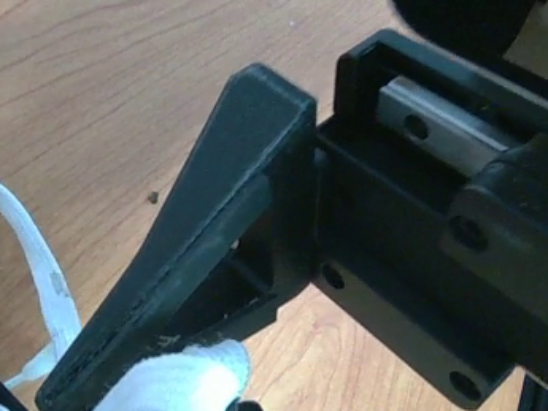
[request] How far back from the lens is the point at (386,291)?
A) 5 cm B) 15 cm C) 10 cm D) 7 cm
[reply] B)
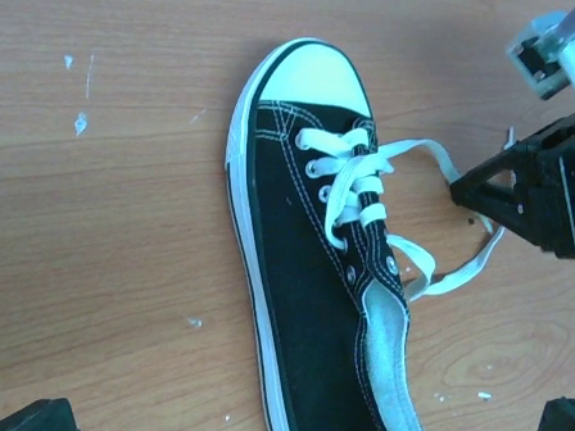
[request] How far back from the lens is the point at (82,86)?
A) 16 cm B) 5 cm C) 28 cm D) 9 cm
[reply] C)
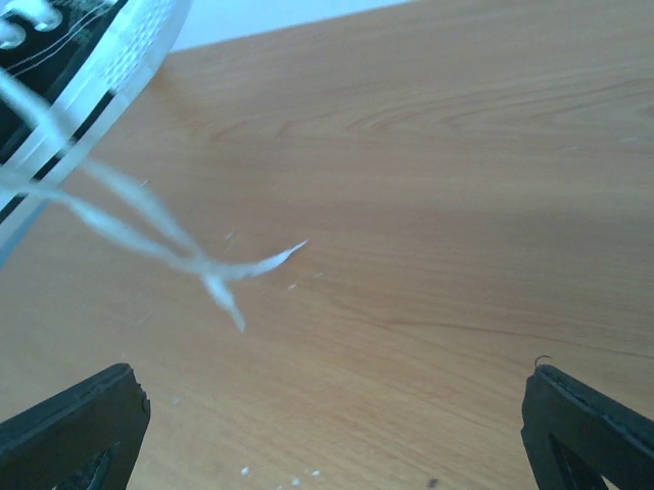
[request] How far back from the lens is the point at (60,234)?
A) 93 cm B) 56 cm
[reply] B)
